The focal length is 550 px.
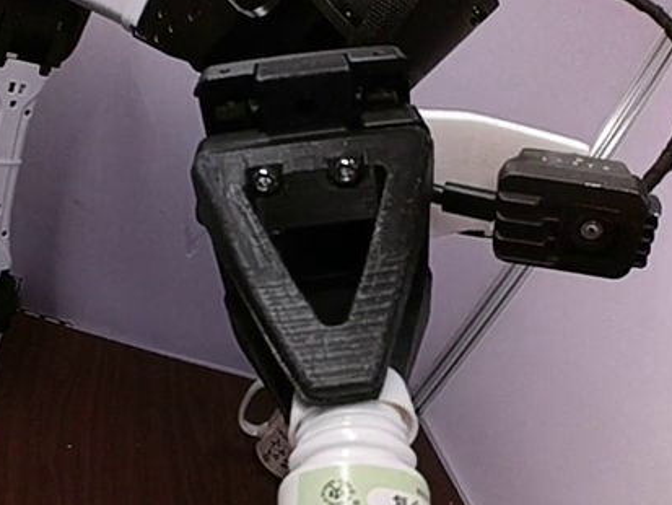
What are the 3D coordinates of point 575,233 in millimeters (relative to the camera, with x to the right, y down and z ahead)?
(77, -7, 166)

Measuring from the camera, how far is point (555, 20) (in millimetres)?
727

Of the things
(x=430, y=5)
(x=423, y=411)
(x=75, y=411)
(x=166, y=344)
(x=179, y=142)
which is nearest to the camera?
(x=430, y=5)

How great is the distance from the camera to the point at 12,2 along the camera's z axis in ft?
1.143

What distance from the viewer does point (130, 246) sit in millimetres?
716

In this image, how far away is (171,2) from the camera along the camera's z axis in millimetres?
256

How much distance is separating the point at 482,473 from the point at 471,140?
0.795 m

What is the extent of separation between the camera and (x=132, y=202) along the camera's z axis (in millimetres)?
688

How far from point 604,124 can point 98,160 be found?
2.570ft

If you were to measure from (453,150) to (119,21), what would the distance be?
0.219 meters

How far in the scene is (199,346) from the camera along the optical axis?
0.827 metres

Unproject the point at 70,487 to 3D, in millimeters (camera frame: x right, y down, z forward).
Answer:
(-264, 226, 466)

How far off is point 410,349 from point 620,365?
688 millimetres

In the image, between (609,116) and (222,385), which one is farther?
(609,116)

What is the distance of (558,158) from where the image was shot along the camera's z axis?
16.7 centimetres

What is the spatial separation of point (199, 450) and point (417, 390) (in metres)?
0.516

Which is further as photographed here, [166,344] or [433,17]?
[166,344]

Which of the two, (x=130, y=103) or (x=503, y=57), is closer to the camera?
(x=130, y=103)

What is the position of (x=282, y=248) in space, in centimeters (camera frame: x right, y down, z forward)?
(-1.6, -0.1, 16.1)

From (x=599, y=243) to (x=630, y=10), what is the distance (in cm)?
80.4

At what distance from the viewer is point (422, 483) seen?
0.311ft

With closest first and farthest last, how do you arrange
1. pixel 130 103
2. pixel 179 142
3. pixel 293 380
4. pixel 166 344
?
pixel 293 380 → pixel 130 103 → pixel 179 142 → pixel 166 344

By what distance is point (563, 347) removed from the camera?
0.802 metres
